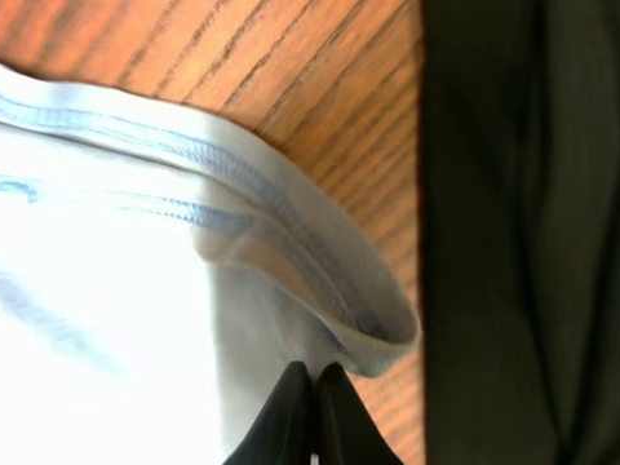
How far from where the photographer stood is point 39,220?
13.9cm

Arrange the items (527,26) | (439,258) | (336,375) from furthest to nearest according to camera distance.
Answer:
(439,258), (527,26), (336,375)

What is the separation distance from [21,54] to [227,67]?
0.206 feet

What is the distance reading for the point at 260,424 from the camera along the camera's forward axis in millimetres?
65

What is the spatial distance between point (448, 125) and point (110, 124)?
4.14 inches

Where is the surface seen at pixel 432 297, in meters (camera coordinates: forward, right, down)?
(0.147, 0.043, 0.023)

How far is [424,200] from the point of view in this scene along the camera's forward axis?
0.14 meters

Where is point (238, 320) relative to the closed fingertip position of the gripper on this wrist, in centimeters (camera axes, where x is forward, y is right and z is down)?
(5.1, -2.5, -0.4)

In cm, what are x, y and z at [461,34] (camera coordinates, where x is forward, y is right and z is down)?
(12.0, 4.4, -5.7)

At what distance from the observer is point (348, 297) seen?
142 mm

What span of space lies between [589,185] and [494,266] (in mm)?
38

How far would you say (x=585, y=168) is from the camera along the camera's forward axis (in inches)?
5.04

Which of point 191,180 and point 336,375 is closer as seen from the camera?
point 336,375

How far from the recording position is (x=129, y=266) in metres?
0.14

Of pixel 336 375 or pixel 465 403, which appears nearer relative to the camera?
pixel 336 375

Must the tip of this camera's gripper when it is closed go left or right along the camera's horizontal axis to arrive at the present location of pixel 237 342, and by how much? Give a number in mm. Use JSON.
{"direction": "left", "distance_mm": 26}

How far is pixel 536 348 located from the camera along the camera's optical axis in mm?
149

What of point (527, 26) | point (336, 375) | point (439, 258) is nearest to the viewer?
point (336, 375)

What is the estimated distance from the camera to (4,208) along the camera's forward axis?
0.14 metres

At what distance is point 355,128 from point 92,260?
0.10 meters

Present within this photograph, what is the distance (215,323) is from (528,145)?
0.12m

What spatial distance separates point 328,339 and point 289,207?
4.5 cm

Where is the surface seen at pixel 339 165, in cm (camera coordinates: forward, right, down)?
(13.5, 0.9, -2.1)

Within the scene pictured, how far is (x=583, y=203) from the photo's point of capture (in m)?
0.13

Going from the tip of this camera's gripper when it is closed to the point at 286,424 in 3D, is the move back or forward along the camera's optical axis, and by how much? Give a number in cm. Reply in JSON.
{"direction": "back", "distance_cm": 3.1}

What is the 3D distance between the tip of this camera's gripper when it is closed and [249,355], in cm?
5.8
